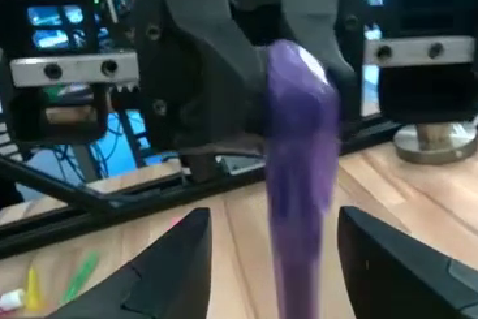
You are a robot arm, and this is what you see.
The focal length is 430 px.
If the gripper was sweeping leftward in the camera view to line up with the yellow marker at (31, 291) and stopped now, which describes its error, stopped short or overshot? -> stopped short
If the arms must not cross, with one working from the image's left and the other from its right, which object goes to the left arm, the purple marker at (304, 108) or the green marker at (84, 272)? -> the green marker
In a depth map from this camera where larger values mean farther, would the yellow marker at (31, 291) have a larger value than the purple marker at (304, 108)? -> yes
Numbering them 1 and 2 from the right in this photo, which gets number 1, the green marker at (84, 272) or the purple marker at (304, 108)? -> the purple marker
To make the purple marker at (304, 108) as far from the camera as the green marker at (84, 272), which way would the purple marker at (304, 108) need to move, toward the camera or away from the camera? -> away from the camera
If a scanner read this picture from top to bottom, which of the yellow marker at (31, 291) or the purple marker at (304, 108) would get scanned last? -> the yellow marker
